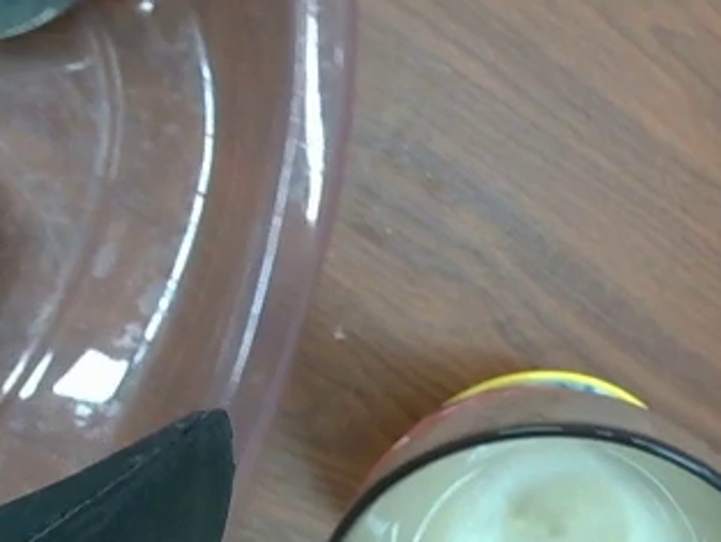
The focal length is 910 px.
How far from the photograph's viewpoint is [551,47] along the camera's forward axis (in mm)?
346

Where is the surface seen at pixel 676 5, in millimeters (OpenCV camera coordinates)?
(125, -105, 349)

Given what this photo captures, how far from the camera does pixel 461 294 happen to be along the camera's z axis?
0.348 m

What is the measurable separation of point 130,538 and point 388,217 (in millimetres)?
242

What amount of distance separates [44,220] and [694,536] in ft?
0.793

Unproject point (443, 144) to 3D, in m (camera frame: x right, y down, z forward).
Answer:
(0.032, -0.048, 0.345)

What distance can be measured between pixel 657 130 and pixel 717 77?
34 millimetres

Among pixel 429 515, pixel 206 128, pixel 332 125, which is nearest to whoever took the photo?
pixel 332 125

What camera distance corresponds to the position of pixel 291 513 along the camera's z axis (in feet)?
1.143

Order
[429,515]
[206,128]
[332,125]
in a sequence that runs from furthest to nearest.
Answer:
1. [206,128]
2. [429,515]
3. [332,125]

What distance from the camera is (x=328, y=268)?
1.133 feet

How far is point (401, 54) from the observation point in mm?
343

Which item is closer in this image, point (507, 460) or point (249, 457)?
point (249, 457)

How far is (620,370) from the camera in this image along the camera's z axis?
0.354 m

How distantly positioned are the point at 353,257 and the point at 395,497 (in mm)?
135

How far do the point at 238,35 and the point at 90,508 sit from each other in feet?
0.852

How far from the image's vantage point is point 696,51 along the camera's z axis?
350 mm

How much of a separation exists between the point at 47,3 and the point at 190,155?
7.0 cm

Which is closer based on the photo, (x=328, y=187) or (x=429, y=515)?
(x=328, y=187)

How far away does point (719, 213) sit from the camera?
13.95 inches

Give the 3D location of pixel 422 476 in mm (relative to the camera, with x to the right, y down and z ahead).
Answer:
(16, 54, 236)

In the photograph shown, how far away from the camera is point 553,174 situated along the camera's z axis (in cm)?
34.9

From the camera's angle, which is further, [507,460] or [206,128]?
[206,128]
